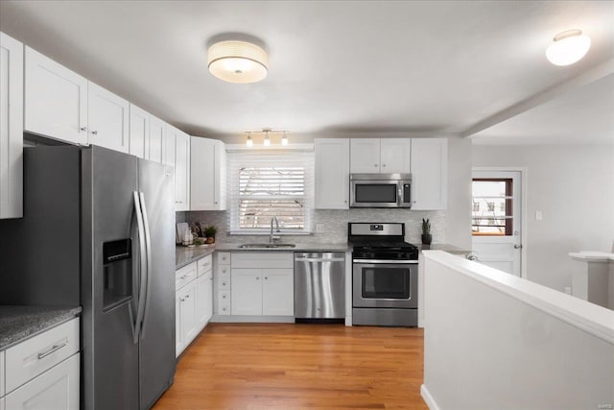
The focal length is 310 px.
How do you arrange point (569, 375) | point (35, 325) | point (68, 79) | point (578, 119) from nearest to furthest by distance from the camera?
point (569, 375) < point (35, 325) < point (68, 79) < point (578, 119)

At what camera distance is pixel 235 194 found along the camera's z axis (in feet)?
14.5

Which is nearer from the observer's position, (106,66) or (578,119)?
(106,66)

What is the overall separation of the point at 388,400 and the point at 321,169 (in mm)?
2641

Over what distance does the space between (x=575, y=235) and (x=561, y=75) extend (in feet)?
11.2

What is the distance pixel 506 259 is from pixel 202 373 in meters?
4.51

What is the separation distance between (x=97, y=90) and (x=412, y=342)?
3.60 metres

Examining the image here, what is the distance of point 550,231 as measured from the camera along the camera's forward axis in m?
4.67

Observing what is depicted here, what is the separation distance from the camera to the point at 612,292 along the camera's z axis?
3.25 m

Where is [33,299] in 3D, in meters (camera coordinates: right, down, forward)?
(-1.41, 0.49, 1.60)

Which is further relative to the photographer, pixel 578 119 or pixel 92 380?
pixel 578 119

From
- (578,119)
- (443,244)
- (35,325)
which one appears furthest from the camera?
(443,244)

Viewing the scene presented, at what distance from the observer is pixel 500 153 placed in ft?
15.4

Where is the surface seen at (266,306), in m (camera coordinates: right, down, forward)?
(-0.50, 1.25, 3.79)

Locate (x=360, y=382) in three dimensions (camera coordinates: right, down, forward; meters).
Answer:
(0.43, 1.43, 2.50)

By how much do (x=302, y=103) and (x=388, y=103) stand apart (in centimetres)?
84

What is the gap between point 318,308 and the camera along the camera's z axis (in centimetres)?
376

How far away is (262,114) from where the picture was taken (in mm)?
3408

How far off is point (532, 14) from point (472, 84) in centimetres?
94

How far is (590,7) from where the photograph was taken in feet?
5.03

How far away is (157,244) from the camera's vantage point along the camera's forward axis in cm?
219

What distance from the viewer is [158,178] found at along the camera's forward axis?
2.25 metres

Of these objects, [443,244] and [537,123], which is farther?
[443,244]
